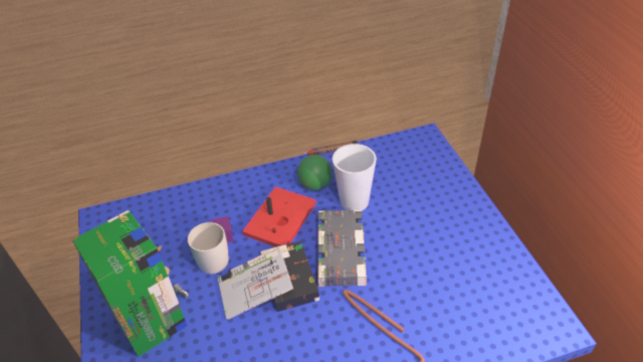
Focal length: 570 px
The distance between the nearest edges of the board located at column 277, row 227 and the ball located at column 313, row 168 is 1.6 cm.
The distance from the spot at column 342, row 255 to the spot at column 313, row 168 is 18.2 cm.
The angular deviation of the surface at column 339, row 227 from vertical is 90°.
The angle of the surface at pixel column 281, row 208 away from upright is 89°.
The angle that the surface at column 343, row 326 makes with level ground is 0°.
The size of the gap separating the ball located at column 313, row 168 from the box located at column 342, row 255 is 5.7 cm.
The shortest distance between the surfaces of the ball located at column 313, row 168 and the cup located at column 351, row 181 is 2.2 cm.
